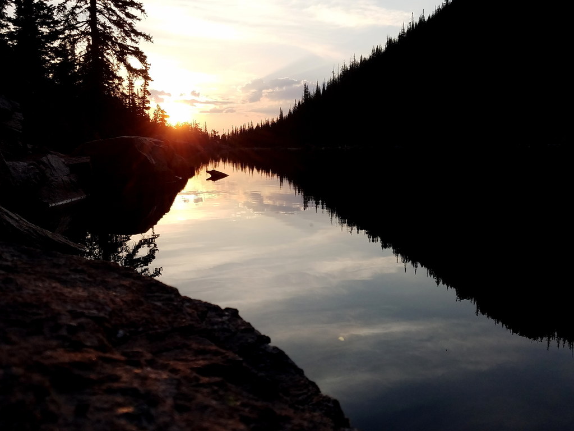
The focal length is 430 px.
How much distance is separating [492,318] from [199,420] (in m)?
4.42

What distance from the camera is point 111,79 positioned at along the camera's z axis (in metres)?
26.4

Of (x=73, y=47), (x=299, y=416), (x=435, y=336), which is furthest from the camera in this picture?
(x=73, y=47)

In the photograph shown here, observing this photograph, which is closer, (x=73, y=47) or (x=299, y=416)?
(x=299, y=416)

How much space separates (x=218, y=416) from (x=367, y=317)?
11.0ft

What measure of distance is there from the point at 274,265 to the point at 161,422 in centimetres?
549

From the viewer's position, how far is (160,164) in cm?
2296

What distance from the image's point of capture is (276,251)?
8224 mm

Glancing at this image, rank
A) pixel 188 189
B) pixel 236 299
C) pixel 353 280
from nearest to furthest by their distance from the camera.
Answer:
pixel 236 299 → pixel 353 280 → pixel 188 189

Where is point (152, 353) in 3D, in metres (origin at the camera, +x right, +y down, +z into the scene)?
(-0.78, 0.80, 2.46)

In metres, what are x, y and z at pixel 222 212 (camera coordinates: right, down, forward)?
(-1.98, -0.09, 13.02)

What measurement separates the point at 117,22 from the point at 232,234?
2121 centimetres

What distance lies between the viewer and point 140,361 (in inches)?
89.2

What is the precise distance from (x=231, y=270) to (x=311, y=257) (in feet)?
5.38

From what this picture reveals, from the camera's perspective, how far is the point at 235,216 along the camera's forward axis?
1222 cm

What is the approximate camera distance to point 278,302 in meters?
5.46

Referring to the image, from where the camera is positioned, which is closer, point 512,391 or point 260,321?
point 512,391

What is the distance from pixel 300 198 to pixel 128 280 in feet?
43.7

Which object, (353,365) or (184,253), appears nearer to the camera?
(353,365)

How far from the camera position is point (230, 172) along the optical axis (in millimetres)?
33437

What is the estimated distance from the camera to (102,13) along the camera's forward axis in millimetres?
24299

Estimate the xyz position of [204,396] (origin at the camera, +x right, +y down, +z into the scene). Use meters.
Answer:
(-0.40, 0.88, 2.08)

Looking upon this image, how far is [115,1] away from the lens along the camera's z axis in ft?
81.4
